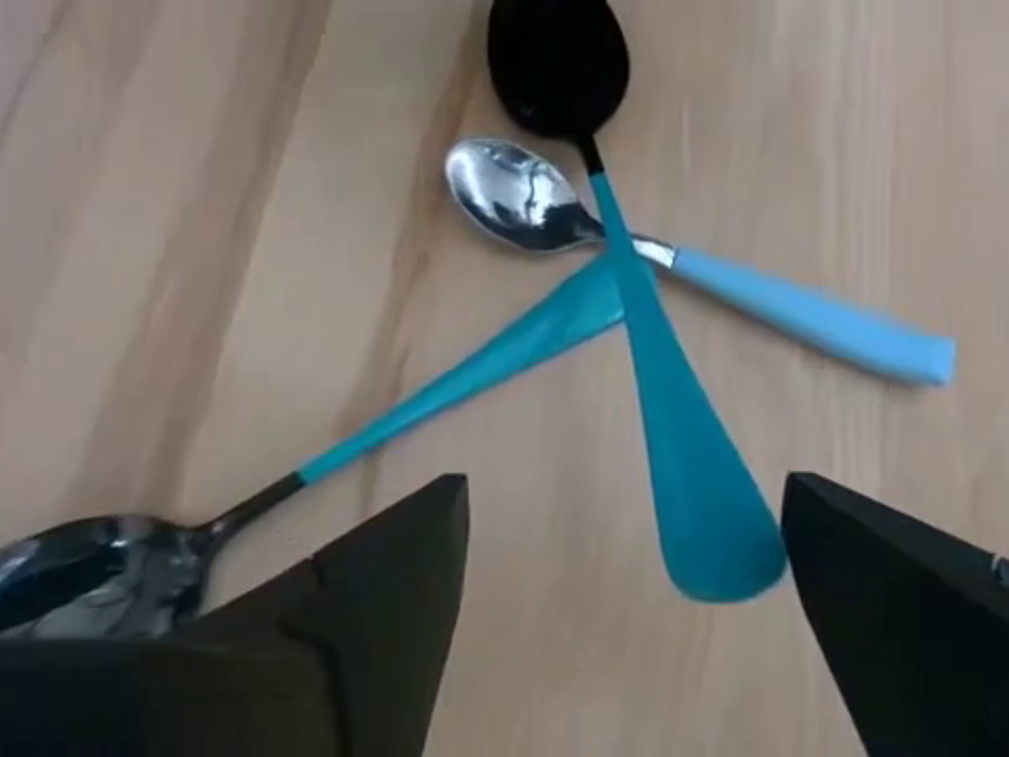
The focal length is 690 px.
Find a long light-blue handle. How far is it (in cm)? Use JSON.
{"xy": [856, 335], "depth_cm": 20.1}
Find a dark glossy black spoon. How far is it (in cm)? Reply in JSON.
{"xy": [558, 41], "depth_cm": 20.5}
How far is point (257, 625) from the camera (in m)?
0.06
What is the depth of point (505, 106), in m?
0.21
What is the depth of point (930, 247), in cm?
21.9
